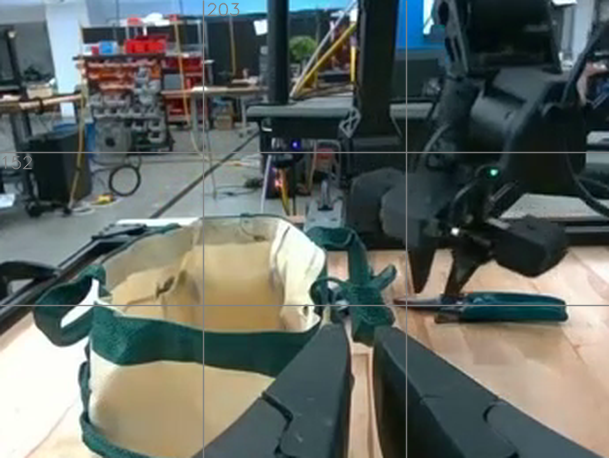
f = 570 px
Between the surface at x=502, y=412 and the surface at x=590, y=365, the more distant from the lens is the surface at x=590, y=365.
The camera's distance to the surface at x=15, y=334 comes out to 506 mm.
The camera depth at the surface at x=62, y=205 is 3530 mm.
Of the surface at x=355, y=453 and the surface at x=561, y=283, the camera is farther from the surface at x=561, y=283.
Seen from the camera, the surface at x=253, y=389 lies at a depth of 222 mm.
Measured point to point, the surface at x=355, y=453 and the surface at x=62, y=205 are 3543 mm apart.
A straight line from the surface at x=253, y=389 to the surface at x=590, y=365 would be 302 mm long.
